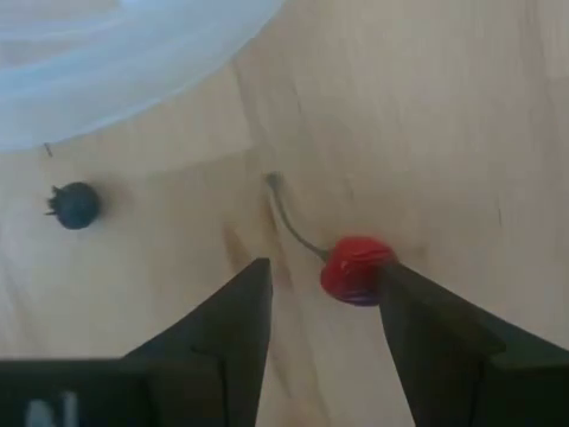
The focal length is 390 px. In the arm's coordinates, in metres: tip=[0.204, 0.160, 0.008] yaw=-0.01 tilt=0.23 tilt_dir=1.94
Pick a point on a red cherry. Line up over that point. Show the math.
Red cherry: pixel (356, 267)
Spot straight below the gripper: (331, 268)
Offset right in the picture ≈ 0.008 m
Offset up in the picture ≈ 0.001 m
Picture right, in the arm's axes = (cos(yaw), sin(yaw)) = (cos(-0.01), sin(-0.01)) = (1.000, -0.010)
Picture up, in the arm's axes = (-sin(yaw), cos(yaw)) = (0.010, 1.000)
Move = offset right * picture right + offset up * picture up = 0.008 * (1.000, -0.010) + 0.001 * (0.010, 1.000) = (0.008, 0.001) m
Goal = tip + move = (0.204, 0.160) + (0.008, 0.001) = (0.212, 0.161) m
Length of the move = sqrt(0.008^2 + 0.001^2) = 0.008 m
Lined up before moving (within 0.02 m)? 0.008 < 0.02, so yes
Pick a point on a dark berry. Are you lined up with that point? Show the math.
Dark berry: pixel (77, 204)
Spot straight below the gripper: (331, 268)
Offset right in the picture ≈ -0.080 m
Offset up in the picture ≈ 0.019 m
Picture right, in the arm's axes = (cos(yaw), sin(yaw)) = (cos(-0.01), sin(-0.01)) = (1.000, -0.010)
Picture up, in the arm's axes = (-sin(yaw), cos(yaw)) = (0.010, 1.000)
Move = offset right * picture right + offset up * picture up = -0.080 * (1.000, -0.010) + 0.019 * (0.010, 1.000) = (-0.080, 0.020) m
Goal = tip + move = (0.204, 0.160) + (-0.080, 0.020) = (0.124, 0.180) m
Length of the move = sqrt((-0.080)^2 + 0.020^2) = 0.082 m
Lined up (within 0.02 m)? 0.082 >= 0.02, so no
